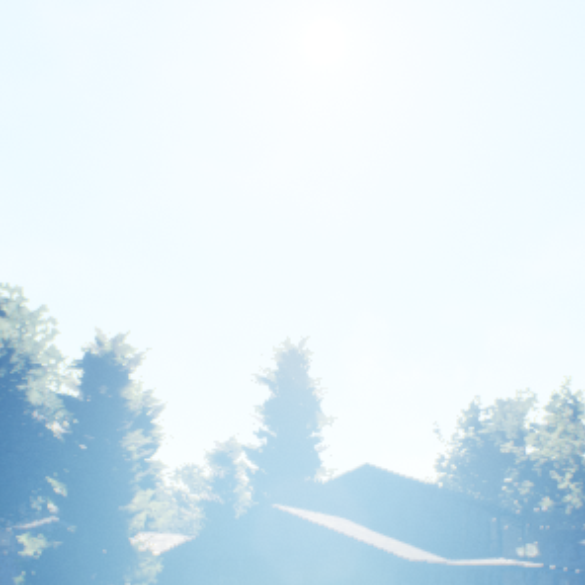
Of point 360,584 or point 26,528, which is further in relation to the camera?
point 26,528

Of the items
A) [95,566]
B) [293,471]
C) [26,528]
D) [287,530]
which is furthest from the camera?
[26,528]

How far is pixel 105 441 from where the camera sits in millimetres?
31904

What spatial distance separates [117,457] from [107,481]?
4.26 feet

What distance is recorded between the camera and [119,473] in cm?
2961

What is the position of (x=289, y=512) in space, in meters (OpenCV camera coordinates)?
(-0.13, 9.72, 25.91)

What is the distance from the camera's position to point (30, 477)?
5989 centimetres

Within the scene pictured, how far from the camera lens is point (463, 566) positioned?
2639 cm

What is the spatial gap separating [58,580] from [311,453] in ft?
104

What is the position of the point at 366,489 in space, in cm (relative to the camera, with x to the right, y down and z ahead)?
(439, 1192, 3565)

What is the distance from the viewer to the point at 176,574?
44950 millimetres

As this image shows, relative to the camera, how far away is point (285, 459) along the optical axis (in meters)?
54.9

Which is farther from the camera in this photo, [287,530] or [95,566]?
[95,566]

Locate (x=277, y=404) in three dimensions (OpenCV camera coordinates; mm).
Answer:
(-1362, 11055, 58119)

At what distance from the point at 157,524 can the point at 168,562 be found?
1429 centimetres

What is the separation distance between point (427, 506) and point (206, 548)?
12774 millimetres

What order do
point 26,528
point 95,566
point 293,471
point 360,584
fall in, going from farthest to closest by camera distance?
point 26,528 → point 293,471 → point 95,566 → point 360,584

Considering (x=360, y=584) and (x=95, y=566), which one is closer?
(x=360, y=584)

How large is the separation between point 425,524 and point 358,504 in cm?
433

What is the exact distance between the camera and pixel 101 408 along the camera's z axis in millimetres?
31463

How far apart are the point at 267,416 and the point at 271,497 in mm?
7571

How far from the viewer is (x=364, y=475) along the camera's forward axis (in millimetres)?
36066

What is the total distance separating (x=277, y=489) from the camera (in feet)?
178
